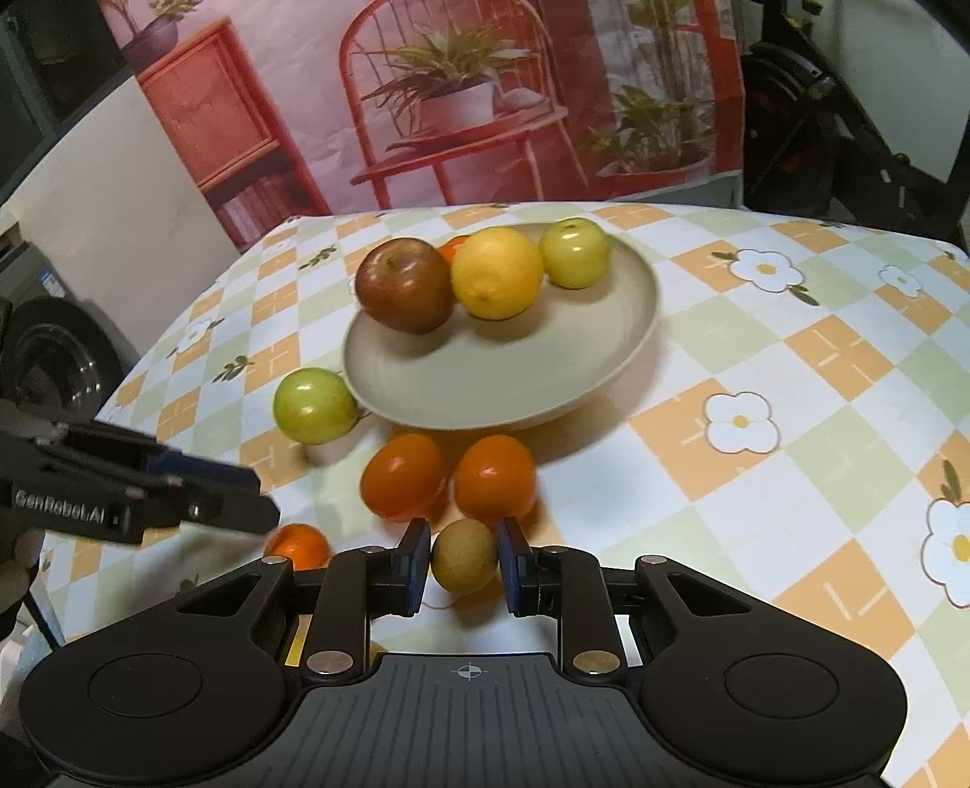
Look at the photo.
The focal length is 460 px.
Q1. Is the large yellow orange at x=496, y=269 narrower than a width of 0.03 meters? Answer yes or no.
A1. No.

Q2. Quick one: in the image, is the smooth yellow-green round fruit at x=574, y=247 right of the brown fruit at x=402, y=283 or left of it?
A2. Right.

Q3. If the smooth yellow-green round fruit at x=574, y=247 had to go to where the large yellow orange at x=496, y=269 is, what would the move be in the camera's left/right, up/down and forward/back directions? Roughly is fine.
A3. Left 0.05 meters, down 0.02 meters, back 0.01 meters.

